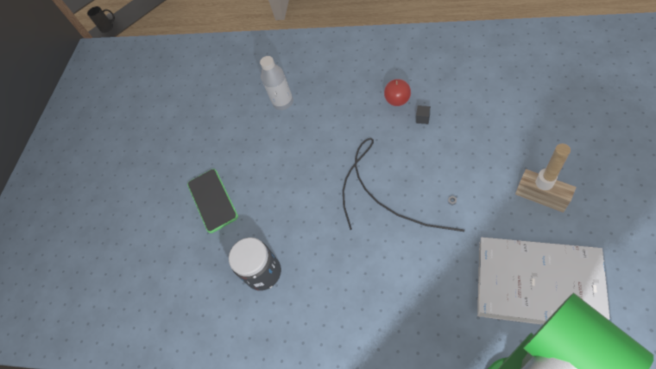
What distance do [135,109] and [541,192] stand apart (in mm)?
1008

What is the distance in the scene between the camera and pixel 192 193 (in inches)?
40.78

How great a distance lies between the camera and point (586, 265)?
30.87 inches

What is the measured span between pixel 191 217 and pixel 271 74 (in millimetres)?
367

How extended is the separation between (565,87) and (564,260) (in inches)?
16.86

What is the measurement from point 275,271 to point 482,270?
1.269 ft

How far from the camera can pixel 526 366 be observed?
414 mm

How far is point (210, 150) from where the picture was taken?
109.8 cm

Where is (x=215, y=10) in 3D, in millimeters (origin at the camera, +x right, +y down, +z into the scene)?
(-590, -907, 2393)

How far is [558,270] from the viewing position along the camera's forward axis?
0.788 meters

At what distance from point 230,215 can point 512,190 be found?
1.957ft

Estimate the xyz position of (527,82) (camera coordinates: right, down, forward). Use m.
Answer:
(0.459, -0.234, 1.034)

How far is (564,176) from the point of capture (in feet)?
2.971

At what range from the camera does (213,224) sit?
98.6cm

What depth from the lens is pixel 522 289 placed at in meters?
0.783

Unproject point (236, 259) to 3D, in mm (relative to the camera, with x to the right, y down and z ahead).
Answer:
(-169, 138, 831)

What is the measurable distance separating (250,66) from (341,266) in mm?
620

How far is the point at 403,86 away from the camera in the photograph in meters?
1.021
